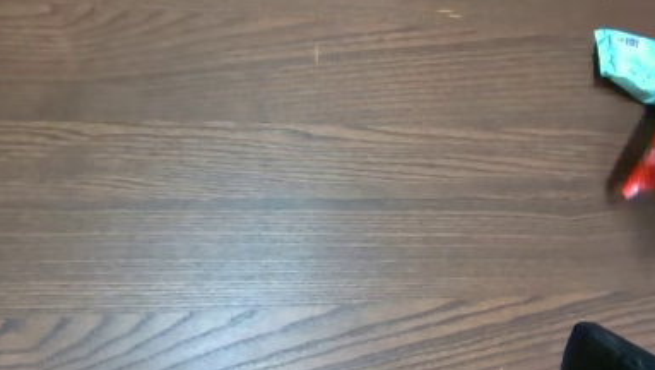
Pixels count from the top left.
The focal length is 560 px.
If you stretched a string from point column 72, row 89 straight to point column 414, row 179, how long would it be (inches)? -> Somewhere around 12.5 in.
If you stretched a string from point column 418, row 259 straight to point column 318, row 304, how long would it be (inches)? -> Somewhere around 3.9 in.
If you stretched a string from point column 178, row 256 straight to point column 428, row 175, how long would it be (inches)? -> Somewhere around 9.4 in.
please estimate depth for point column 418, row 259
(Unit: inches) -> Maybe 19.5 in.
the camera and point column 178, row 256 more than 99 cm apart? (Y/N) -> N.
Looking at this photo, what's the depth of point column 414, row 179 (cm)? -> 52.4 cm or so.
